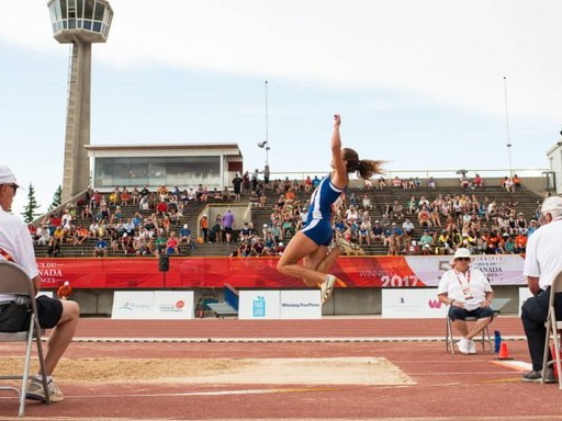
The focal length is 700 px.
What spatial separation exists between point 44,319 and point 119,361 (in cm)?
411

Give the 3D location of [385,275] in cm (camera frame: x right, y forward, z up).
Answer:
(393, 2625, -245)

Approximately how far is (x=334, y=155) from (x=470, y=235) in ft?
70.9

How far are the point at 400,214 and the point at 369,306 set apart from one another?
7.56 meters

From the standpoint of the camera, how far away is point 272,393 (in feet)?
18.9

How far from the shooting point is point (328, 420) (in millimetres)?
4319

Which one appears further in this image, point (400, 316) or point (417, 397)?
point (400, 316)

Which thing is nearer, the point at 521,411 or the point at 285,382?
the point at 521,411

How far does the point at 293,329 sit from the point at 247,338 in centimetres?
330

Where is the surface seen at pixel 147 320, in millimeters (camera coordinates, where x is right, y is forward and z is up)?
(-4372, 22998, -3617)

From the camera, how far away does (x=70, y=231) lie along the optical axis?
31358 mm

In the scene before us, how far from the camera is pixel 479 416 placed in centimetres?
442

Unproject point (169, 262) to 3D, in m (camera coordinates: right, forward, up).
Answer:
(-4.17, 26.28, -1.95)

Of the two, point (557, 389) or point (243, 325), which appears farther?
point (243, 325)

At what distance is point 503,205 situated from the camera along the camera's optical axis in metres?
33.7

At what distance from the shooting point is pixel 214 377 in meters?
7.13

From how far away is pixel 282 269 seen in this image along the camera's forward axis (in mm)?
8555

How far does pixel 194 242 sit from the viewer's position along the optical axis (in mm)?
30371

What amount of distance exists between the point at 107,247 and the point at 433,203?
49.2ft

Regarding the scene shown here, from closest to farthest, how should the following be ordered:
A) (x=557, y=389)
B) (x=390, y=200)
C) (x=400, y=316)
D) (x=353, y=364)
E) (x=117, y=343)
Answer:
1. (x=557, y=389)
2. (x=353, y=364)
3. (x=117, y=343)
4. (x=400, y=316)
5. (x=390, y=200)

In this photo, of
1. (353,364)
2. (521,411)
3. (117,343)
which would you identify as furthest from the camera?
(117,343)

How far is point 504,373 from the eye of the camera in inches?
296

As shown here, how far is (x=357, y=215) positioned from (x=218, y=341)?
17153mm
